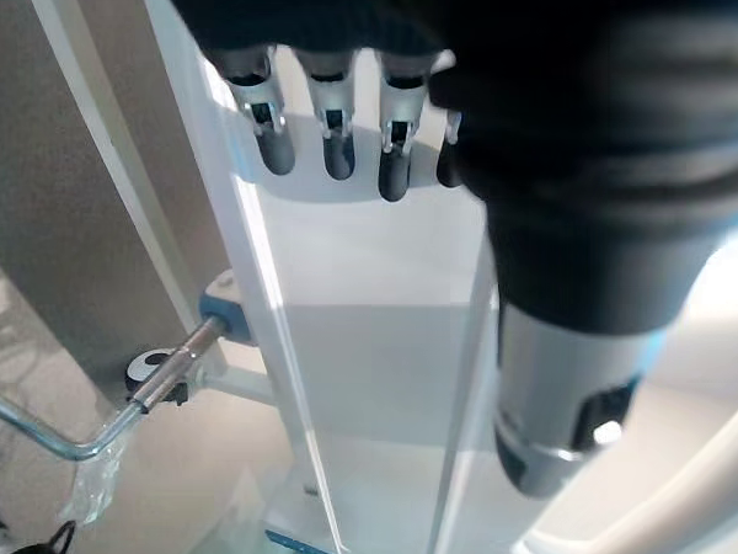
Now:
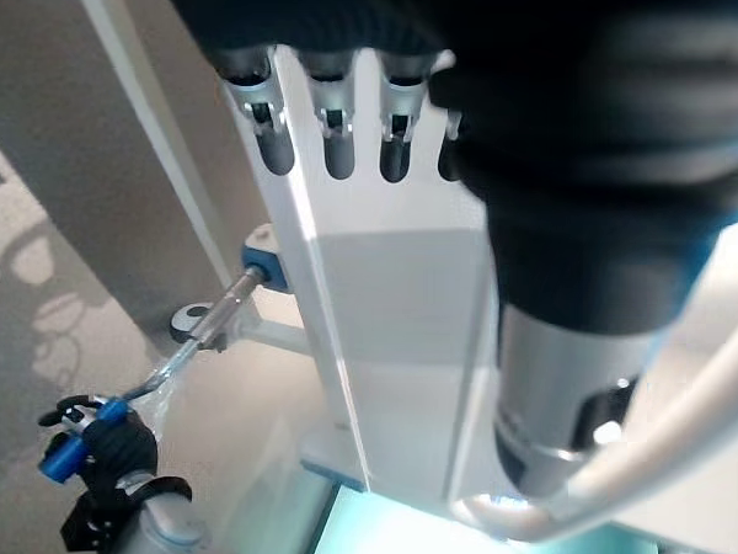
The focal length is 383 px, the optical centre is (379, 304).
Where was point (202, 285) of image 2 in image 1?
[164, 329]
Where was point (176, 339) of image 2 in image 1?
[131, 389]
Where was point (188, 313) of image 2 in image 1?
[147, 360]
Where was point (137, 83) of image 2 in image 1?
[100, 120]
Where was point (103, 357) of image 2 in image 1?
[46, 411]
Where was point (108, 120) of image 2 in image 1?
[71, 157]
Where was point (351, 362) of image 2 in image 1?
[321, 426]
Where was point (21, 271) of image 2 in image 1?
out of view
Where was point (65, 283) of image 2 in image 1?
[7, 329]
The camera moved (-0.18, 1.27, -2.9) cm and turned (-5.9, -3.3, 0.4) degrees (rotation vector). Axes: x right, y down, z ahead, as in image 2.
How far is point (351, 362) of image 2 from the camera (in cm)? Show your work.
In image 1: (321, 426)
Lens distortion: small
Without the rotation = (321, 426) rotated by (5.9, 3.3, -0.4) degrees = (345, 383)
Parallax in y = 383 - 362 = 21 px
Pixels from centre = 383 - 304 = 79 px
Depth = (focal length × move down - pixels from centre × move ahead) / parallax = (383 × 1.27 - 79 × (-2.9)) / 21 = (486.41 - (-229.1)) / 21 = 715.51 / 21 = 34.1 cm
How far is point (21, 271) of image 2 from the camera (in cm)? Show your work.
In image 1: out of view, so can't triangulate
Estimated depth ≈ 49.8 cm
